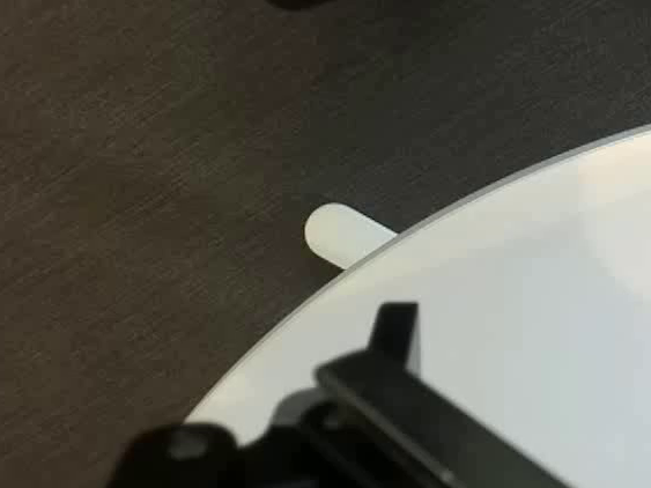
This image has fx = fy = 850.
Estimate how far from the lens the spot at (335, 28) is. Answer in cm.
114.4 centimeters

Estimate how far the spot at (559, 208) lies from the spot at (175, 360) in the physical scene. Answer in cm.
100.0 centimeters

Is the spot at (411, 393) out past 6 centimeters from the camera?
yes

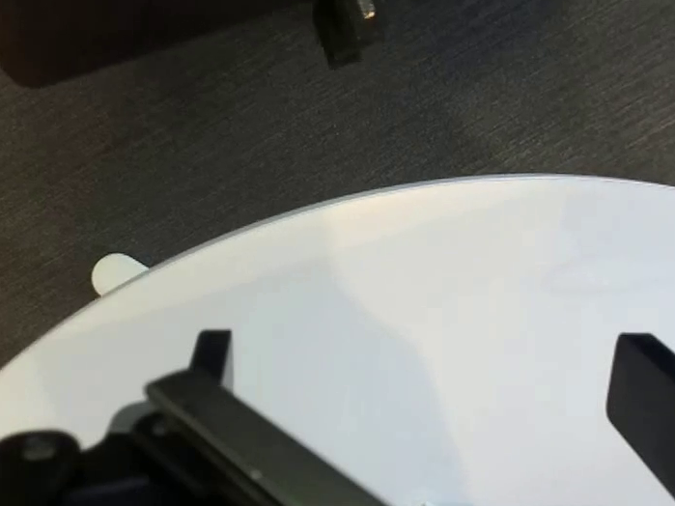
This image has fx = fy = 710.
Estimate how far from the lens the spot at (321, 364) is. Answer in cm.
41.7 centimeters

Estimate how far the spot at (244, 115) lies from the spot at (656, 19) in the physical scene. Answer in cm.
68.3 centimeters

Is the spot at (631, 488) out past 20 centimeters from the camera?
yes

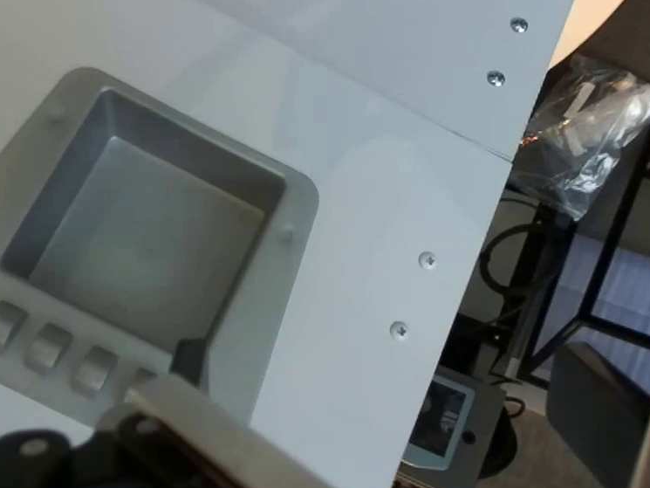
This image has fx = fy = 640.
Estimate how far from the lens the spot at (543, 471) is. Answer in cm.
233.2 centimeters

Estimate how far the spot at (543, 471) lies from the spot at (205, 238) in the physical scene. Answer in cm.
235.5 centimeters

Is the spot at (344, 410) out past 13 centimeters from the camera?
yes

